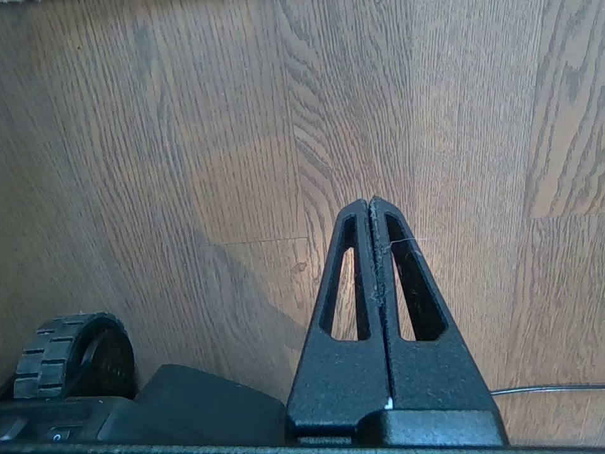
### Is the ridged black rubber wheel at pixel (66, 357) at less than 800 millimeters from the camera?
Yes.

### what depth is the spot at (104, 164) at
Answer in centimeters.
46.3 centimeters.

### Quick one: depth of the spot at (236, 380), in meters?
It's 0.572 meters away.

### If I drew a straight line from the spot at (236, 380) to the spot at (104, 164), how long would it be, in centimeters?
Straight line: 32.8 centimeters.

